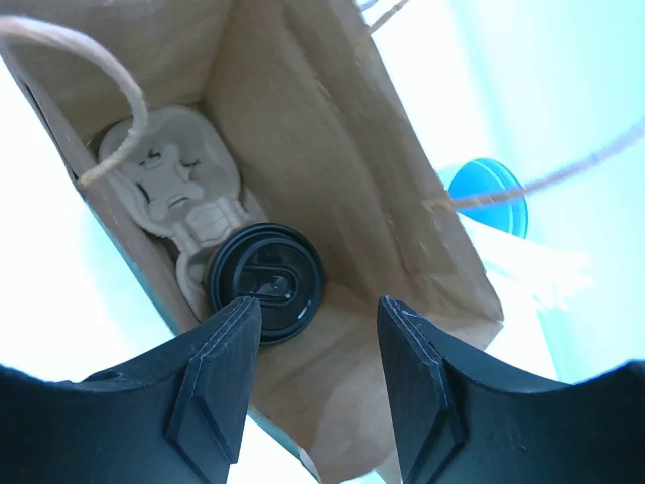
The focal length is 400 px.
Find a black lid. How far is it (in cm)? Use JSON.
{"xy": [267, 282], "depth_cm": 28.2}
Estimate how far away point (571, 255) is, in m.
0.31
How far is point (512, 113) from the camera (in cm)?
53.8
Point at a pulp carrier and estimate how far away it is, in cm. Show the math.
Location: (166, 182)
Edges: (150, 231), (238, 174)
Span in the image = sqrt((238 - 150)^2 + (231 - 174)^2) = 105 px
Real span: about 9.7 cm
Distance = focal length * real span / span in the image = 400 * 9.7 / 105 = 37.0 cm
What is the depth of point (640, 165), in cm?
43.1
